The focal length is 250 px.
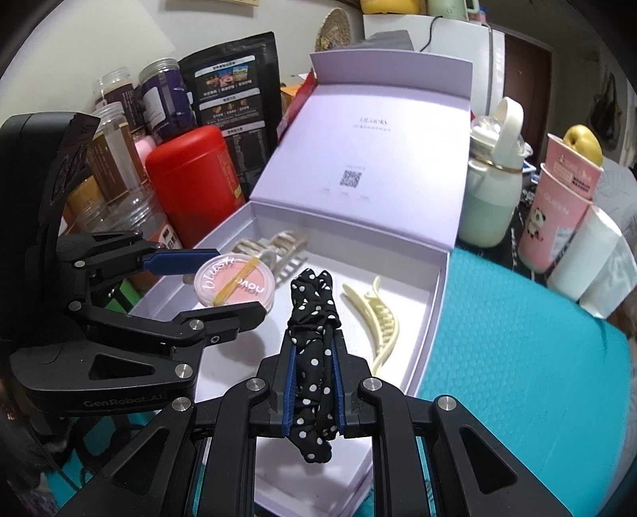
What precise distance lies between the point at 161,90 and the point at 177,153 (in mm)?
110

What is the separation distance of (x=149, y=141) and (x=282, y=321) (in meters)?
0.285

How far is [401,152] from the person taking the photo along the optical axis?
0.219 metres

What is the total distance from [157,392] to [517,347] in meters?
0.270

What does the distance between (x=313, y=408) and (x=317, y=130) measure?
0.941 ft

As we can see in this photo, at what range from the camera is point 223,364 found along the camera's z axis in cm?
19.3

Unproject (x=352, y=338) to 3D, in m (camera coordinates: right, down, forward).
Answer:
(0.033, 0.057, 0.202)

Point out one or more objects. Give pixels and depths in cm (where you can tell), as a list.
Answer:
- cream plastic hair clip (374, 322): 19.3 cm
- open lilac cardboard box (432, 302)
- black polka-dot scrunchie (312, 338): 10.7 cm

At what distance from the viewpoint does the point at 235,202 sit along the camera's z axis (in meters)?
0.275

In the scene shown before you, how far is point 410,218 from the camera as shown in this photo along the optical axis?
0.201m

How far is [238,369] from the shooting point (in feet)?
0.624

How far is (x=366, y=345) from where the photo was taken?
196 mm

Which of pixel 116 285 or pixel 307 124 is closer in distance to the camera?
pixel 116 285

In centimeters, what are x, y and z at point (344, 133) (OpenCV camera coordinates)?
(3.5, -15.8, 24.8)

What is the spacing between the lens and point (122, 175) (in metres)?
0.178

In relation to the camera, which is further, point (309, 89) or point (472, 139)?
point (309, 89)

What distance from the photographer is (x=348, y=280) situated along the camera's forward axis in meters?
0.245

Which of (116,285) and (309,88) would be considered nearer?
(116,285)
